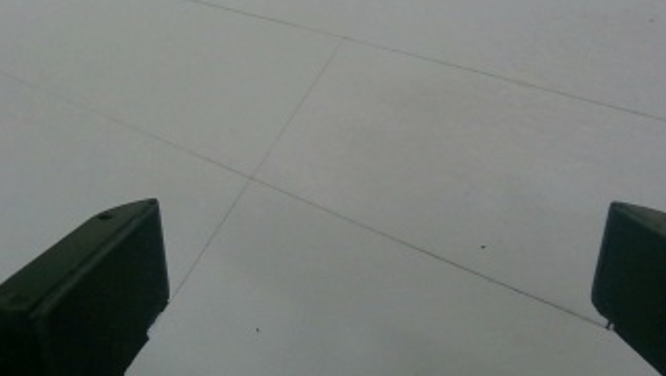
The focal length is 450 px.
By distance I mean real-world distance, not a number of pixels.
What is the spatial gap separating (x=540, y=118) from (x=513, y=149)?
0.020 meters

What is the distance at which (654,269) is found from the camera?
0.077 m

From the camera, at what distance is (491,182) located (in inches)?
7.33

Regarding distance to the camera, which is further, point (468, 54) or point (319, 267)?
point (468, 54)

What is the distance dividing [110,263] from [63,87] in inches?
9.42

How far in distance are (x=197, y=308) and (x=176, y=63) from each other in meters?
0.144

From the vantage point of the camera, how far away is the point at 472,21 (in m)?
0.229

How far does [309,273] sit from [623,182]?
130 mm

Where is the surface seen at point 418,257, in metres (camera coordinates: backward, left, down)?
(-0.178, -0.034, 0.028)

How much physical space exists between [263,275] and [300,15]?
0.151m

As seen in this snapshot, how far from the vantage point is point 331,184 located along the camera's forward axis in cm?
20.1

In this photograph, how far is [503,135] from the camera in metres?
0.196

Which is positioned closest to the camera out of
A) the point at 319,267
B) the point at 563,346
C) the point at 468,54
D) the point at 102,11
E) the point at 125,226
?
the point at 125,226

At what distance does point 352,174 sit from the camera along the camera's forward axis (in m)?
0.201

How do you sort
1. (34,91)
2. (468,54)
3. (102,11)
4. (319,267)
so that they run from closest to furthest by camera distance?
(319,267) < (468,54) < (34,91) < (102,11)

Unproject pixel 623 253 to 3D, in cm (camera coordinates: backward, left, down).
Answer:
(-8.4, -5.5, 1.2)

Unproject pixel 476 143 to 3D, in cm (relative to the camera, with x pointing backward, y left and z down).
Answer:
(-19.6, -6.3, -1.9)

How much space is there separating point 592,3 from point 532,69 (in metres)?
0.051

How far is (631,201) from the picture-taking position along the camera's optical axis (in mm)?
172

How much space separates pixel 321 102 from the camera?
22.4cm

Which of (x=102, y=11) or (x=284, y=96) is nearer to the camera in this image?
(x=284, y=96)

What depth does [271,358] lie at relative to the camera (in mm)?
171

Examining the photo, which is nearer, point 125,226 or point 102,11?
point 125,226
